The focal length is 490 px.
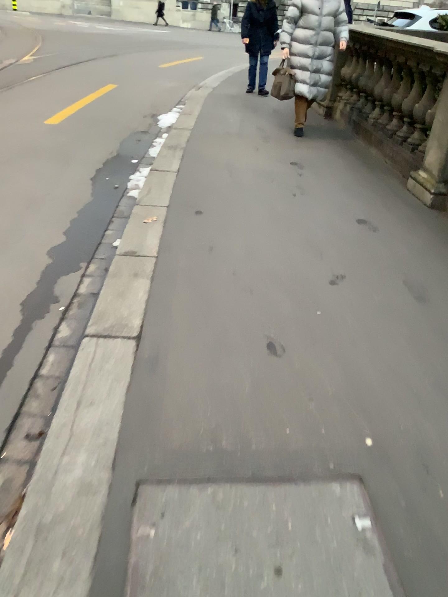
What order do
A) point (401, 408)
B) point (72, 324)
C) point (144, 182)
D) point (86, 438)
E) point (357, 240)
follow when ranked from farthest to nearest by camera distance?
point (144, 182)
point (357, 240)
point (72, 324)
point (401, 408)
point (86, 438)

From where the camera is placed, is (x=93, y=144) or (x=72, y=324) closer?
(x=72, y=324)

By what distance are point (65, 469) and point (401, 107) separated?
427cm

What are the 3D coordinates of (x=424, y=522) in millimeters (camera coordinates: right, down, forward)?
(605, 692, 1479)

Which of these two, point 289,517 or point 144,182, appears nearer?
point 289,517

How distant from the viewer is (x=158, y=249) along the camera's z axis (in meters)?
2.95

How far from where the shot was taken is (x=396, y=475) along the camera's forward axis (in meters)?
1.62

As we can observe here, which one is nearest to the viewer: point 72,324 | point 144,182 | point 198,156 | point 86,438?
point 86,438

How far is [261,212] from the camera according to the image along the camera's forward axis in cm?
354

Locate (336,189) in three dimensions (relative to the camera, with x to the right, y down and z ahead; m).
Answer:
(0.93, -0.85, 4.06)

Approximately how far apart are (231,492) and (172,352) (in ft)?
2.35

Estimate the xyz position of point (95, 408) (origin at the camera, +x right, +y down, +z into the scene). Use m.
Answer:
(-0.47, 0.43, 1.81)

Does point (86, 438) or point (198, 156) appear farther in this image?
point (198, 156)

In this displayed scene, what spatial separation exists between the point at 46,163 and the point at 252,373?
10.7 feet

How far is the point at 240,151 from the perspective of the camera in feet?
15.9

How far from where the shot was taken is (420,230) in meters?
3.41

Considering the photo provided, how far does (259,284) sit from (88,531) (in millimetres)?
1547

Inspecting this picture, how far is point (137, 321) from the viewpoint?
229cm

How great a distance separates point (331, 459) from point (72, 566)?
86cm

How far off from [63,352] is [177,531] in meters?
1.07

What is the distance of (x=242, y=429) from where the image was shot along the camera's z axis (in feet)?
5.75

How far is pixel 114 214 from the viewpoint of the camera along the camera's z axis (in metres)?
3.54

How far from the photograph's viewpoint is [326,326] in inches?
92.0
